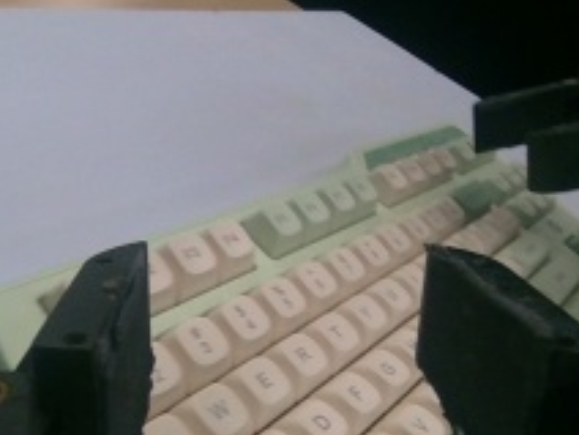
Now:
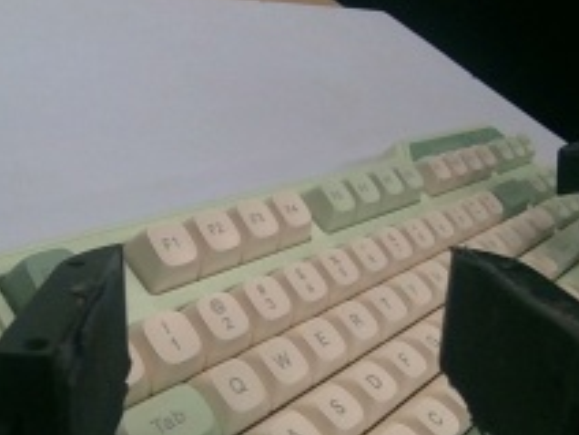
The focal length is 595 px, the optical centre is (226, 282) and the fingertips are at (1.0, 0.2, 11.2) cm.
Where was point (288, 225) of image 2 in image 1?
[227, 258]
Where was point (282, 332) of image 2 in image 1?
[222, 376]
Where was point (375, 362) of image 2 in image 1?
[323, 400]
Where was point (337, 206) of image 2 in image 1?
[282, 230]
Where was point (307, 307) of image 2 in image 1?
[247, 346]
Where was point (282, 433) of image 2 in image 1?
out of view
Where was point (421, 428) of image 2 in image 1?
out of view
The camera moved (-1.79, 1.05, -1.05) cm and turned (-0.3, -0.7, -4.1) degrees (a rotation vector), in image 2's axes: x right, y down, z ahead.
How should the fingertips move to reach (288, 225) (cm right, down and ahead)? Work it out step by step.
In image 1: (227, 258)
Lens distortion: small
Corrected for the turn = (227, 258) rotated by (0.3, 0.7, 4.1) degrees = (236, 255)
Disparity in x = 236 - 288 = -52 px
Pixels from centre = 236 - 226 = 10 px
Depth = (focal length * move right - pixels from centre * move ahead) / disparity = (595 * (-1.79) - 10 * (-1.05)) / (-52) = (-1065.05 - (-10.5)) / (-52) = -1054.55 / (-52) = 20.3 cm
Right of the camera = (x - centre x) * depth / focal length = (288 - 226) * 20.3 / 595 = 2.1 cm
Down from the camera = (y - centre y) * depth / focal length = (225 - 282) * 20.3 / 595 = -1.9 cm
From the fingertips = (right, down, depth) - fingertips = (2.1, -1.9, 20.3) - (1.0, 0.2, 11.2) = (1.1, -2.1, 9.1) cm
Is that point where the fingertips would close? no
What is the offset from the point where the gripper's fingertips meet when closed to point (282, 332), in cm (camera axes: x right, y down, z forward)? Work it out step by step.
In image 1: (222, 376)
Lens distortion: small
Corrected for the turn = (222, 376) rotated by (0.3, 0.7, 4.1) degrees = (223, 373)
Disparity in x = 223 - 282 = -59 px
Pixels from centre = 223 - 226 = -3 px
Depth = (focal length * move right - pixels from centre * move ahead) / disparity = (595 * (-1.79) - (-3) * (-1.05)) / (-59) = (-1065.05 - 3.15) / (-59) = -1068.2 / (-59) = 18.1 cm
Right of the camera = (x - centre x) * depth / focal length = (282 - 226) * 18.1 / 595 = 1.7 cm
Down from the camera = (y - centre y) * depth / focal length = (332 - 282) * 18.1 / 595 = 1.5 cm
From the fingertips = (right, down, depth) - fingertips = (1.7, 1.5, 18.1) - (1.0, 0.2, 11.2) = (0.7, 1.3, 6.9) cm
Is that point where the fingertips would close? no
